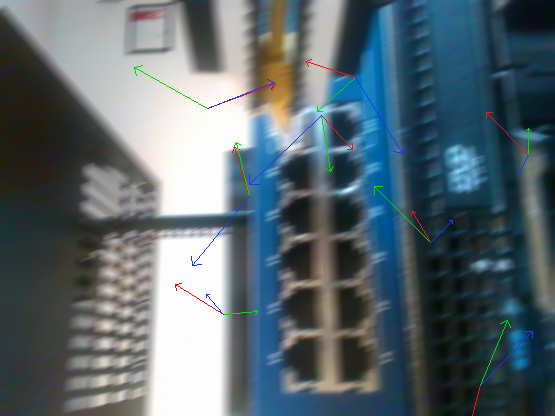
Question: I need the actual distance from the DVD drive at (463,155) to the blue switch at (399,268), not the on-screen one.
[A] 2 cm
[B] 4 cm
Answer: B

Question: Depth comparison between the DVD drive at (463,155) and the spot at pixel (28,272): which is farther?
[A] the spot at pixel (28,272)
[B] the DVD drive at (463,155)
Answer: A

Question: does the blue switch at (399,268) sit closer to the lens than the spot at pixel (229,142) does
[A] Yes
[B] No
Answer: A

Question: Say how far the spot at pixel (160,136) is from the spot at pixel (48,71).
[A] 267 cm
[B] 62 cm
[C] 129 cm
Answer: A

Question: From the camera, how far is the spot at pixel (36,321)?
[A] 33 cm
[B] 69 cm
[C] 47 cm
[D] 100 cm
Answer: A

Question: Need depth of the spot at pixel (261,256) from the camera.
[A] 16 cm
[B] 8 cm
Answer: A

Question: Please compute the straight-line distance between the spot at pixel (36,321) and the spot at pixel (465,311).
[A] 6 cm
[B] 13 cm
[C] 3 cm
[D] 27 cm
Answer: D

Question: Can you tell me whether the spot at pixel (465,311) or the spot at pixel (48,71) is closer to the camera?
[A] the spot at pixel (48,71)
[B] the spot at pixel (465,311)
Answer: B

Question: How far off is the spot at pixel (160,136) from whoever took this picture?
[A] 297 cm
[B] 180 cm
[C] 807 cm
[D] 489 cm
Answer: A

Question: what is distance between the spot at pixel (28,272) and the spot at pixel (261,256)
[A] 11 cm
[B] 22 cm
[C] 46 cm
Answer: B

